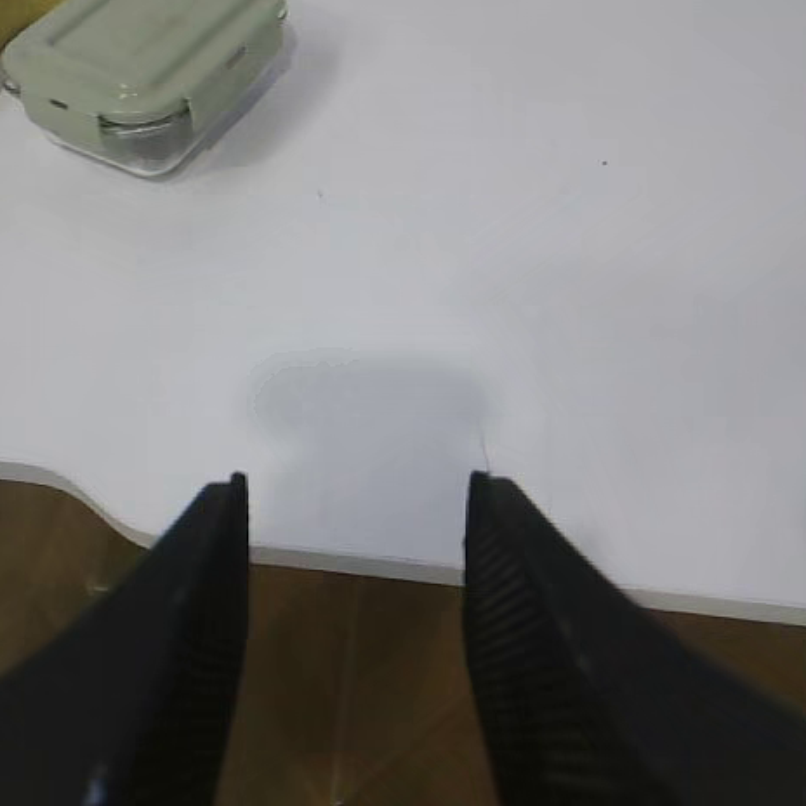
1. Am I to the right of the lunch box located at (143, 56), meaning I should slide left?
yes
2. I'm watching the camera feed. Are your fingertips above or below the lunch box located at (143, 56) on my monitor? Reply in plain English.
The fingertips appear below the lunch box located at (143, 56) in the photo.
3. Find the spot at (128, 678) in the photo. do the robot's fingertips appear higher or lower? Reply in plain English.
The robot's fingertips are higher in the photo.
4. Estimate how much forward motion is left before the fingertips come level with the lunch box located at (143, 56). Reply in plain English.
The gripper's remaining advance to be level with the lunch box located at (143, 56) is 0.343 m.
